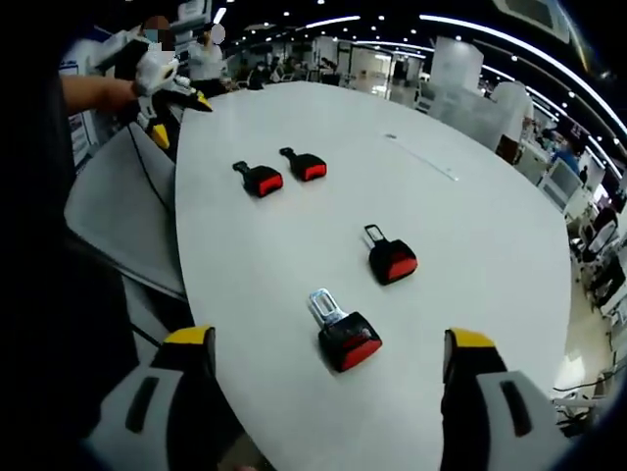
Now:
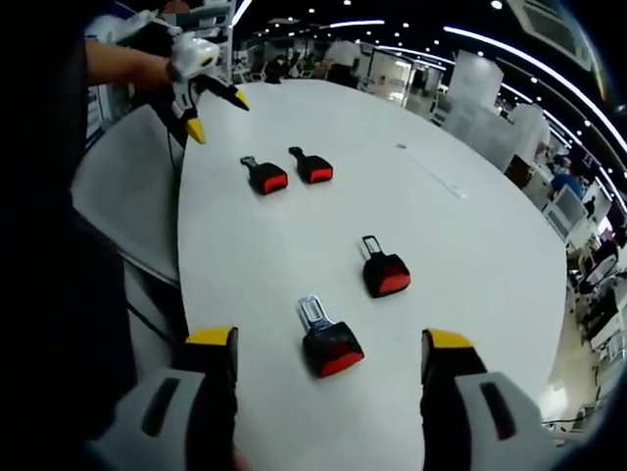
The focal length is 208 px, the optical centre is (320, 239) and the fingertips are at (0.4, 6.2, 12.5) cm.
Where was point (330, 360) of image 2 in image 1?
[348, 352]
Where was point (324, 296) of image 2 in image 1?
[333, 289]
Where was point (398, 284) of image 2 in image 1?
[405, 268]
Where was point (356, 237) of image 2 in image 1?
[358, 228]
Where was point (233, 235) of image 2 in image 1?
[234, 240]
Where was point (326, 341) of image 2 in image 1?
[343, 334]
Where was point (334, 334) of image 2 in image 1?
[349, 325]
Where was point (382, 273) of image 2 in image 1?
[389, 259]
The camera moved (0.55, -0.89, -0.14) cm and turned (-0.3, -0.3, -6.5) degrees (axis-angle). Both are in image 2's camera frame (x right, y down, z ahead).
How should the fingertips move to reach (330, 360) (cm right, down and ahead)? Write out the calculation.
Match in image 1: (348, 352)
Lens distortion: too large to triangulate
Depth by eye ~ 16.5 cm
Right of the camera ~ 0.9 cm
Down from the camera ~ 10.9 cm
Offset = (right, down, depth) - fingertips = (0.9, 10.9, 16.5) - (0.4, 6.2, 12.5) = (0.5, 4.7, 4.0) cm
Between the fingers? no
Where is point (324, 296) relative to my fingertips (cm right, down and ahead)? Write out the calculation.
Match in image 1: (333, 289)
Lens distortion: small
Corrected for the turn = (333, 289) rotated by (0.3, 0.3, 6.5) degrees = (328, 289)
Shift in y = 289 - 296 = -7 px, too small to triangulate
Depth by eye ~ 23.8 cm
Right of the camera ~ 0.5 cm
Down from the camera ~ 6.7 cm
Offset = (right, down, depth) - fingertips = (0.5, 6.7, 23.8) - (0.4, 6.2, 12.5) = (0.1, 0.5, 11.3) cm
Between the fingers? no
